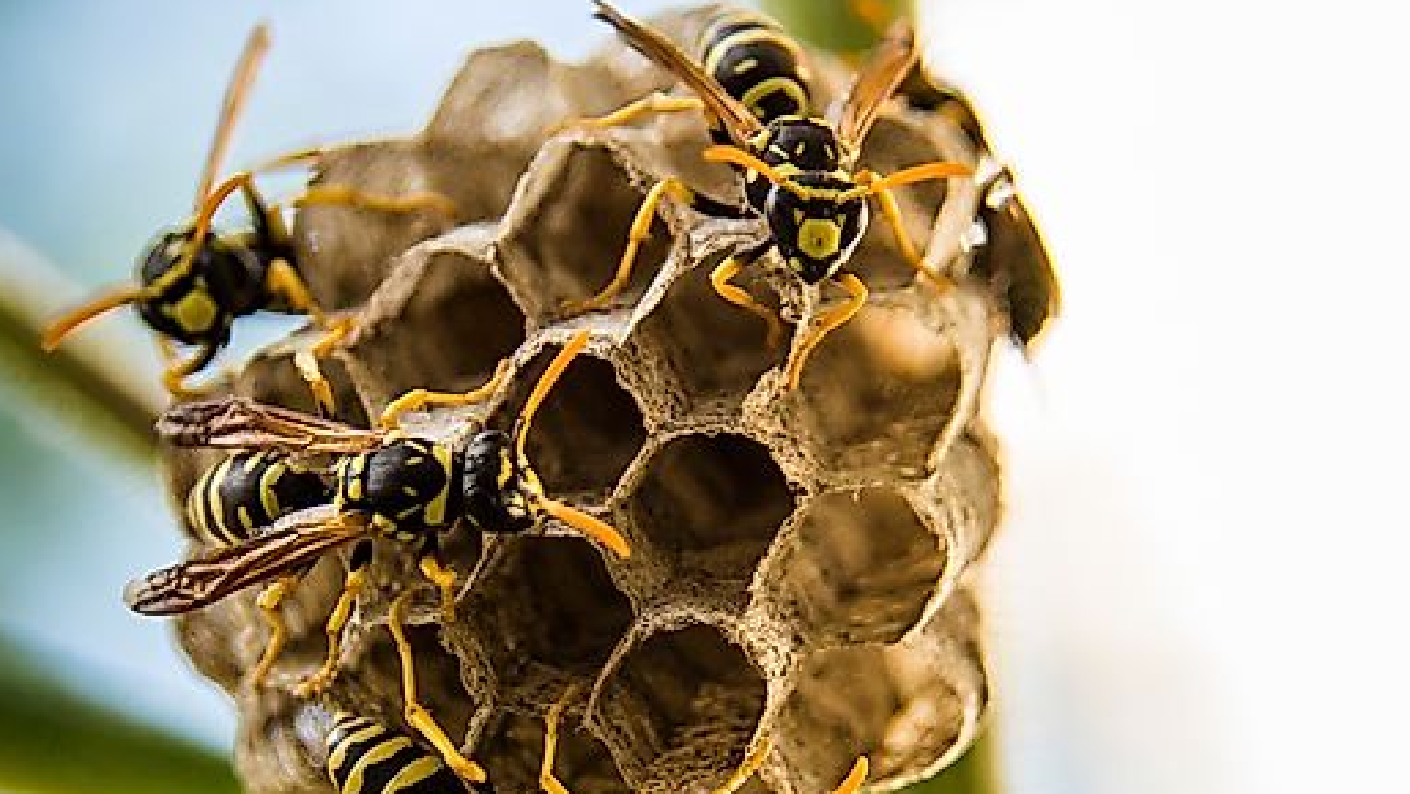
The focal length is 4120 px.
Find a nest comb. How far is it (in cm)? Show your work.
Location: (650, 447)
Edges: (329, 151), (945, 759)
Size in pixels = sqrt((945 - 329)**2 + (759 - 151)**2) = 866 px
Real size ~ 2.6 cm
Distance = focal length * real size / size in pixels = 4120 * 2.6 / 866 = 12.4 cm
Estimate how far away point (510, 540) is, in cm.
12.5
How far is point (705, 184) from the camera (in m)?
0.127
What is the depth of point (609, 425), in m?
0.132
